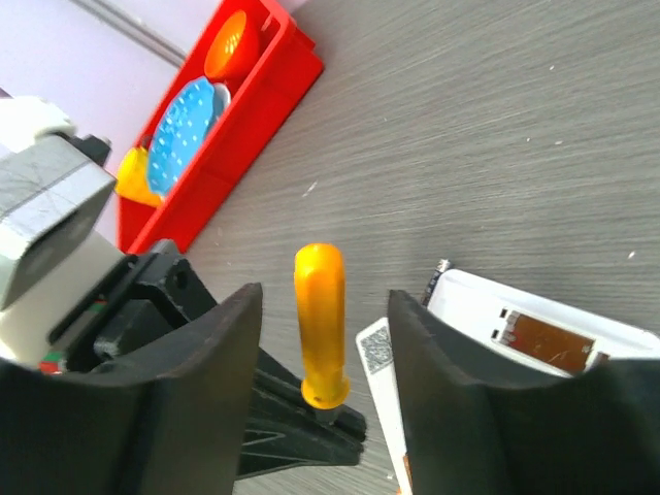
- what depth is the spot at pixel column 604, row 218 at
Use mm. Return JSON.
- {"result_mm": 237}
- Taking the spot at pixel column 500, row 447 as the reference, how far behind it is the spot at pixel column 122, row 168 in depth, in mm? Return JSON.
- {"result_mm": 657}
- Is the distance from the camera to the spot at pixel column 279, row 404 greater than the distance to the spot at pixel column 389, row 102? Return JSON.
- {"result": false}
